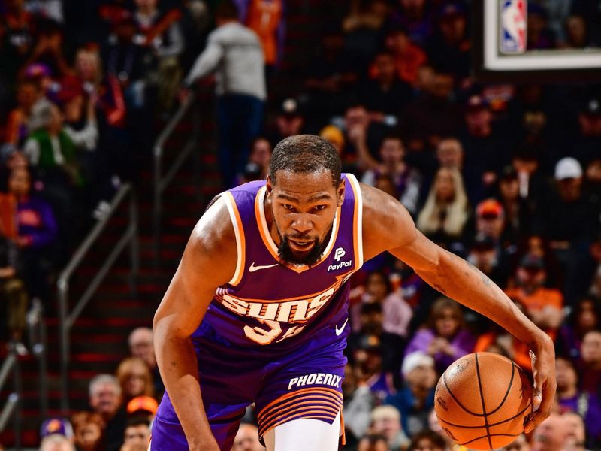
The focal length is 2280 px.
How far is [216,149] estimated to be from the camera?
75.0 feet

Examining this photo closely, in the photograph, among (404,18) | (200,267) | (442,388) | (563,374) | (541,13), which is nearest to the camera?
(200,267)

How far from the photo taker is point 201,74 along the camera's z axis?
20375mm

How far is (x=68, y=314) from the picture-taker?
20.4 meters

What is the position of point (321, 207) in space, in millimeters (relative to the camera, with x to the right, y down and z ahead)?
(74, -63, 7867)

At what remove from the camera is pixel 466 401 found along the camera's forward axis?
9305 millimetres

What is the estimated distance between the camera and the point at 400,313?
685 inches

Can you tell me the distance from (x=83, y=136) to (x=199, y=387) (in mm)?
12519

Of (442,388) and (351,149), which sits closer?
(442,388)

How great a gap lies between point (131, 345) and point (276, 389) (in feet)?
27.8

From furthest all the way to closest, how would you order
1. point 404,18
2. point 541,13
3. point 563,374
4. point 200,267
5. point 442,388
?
point 404,18, point 541,13, point 563,374, point 442,388, point 200,267

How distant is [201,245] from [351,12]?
1661 centimetres

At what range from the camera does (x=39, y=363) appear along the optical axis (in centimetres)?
1933

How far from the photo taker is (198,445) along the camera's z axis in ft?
26.3

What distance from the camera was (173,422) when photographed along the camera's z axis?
355 inches

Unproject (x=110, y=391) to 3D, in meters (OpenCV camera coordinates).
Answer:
(-1.38, 1.20, 16.52)

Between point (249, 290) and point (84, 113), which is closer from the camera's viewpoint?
point (249, 290)

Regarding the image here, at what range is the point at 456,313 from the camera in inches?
656

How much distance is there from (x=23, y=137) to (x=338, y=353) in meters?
12.0

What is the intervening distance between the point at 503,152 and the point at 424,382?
15.1 feet

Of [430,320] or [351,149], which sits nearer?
[430,320]

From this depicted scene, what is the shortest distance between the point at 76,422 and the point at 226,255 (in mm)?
8000

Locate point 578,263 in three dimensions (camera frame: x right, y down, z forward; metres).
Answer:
(2.12, 0.29, 17.47)
